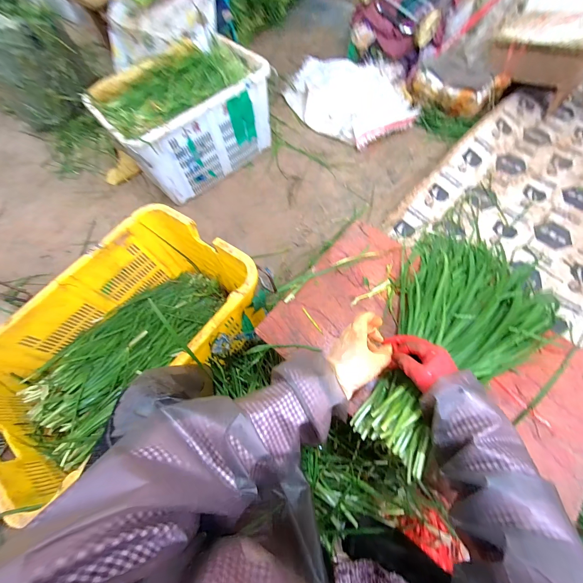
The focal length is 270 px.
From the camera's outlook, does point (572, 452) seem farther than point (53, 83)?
No

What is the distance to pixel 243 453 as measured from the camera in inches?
12.30

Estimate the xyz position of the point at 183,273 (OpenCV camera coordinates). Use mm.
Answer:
(-426, -71, 1051)

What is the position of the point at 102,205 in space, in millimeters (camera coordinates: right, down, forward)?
(-980, -448, 1390)

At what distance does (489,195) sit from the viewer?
1.18m

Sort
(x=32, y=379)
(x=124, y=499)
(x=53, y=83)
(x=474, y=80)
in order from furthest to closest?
(x=53, y=83) > (x=474, y=80) > (x=32, y=379) > (x=124, y=499)

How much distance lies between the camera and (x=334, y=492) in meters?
0.61

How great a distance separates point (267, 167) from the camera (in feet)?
4.63

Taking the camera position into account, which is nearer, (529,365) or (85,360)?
(529,365)

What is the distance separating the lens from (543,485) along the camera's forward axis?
29.5cm

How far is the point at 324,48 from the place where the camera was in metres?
1.99

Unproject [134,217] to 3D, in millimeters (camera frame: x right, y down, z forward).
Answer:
(-472, -223, 804)

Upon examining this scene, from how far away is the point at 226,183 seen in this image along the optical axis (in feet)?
4.56

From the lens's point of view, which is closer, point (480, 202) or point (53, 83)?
point (480, 202)

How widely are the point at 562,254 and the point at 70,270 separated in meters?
1.69

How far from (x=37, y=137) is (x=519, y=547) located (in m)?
2.79

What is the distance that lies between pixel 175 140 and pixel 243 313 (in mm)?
800

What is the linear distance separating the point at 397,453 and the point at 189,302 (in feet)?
2.67

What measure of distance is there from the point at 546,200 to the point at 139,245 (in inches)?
64.38

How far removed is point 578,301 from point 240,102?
4.979 ft

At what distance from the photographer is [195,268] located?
1.05 meters

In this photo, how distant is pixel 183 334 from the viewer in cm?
88.8

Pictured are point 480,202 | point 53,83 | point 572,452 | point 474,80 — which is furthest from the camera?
point 53,83
